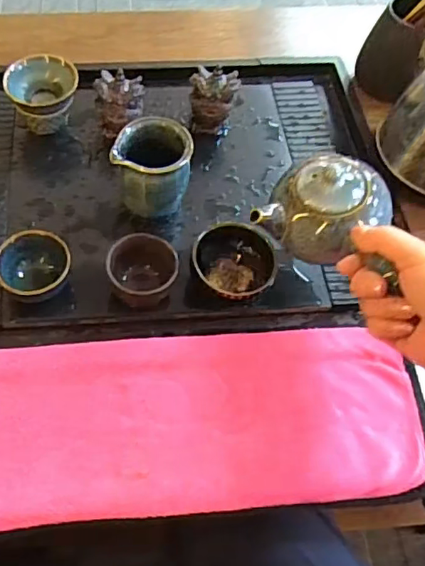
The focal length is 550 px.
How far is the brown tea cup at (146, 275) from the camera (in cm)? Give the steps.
Endpoints: (141, 233), (141, 307)
Real size ≈ 6.5 cm
Size in the image = 307 − 233 = 74 px
Depth = focal length × real size / size in the image = 550 × 6.5 / 74 = 48.3 cm
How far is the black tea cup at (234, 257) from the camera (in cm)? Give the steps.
Endpoints: (191, 261), (277, 261)
Real size ≈ 7.6 cm
Size in the image = 277 − 191 = 86 px
Depth = focal length × real size / size in the image = 550 × 7.6 / 86 = 48.6 cm
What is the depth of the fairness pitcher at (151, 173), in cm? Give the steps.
Endpoints: (151, 116), (151, 218)
Real size ≈ 9.6 cm
Size in the image = 218 − 116 = 102 px
Depth = focal length × real size / size in the image = 550 × 9.6 / 102 = 51.8 cm
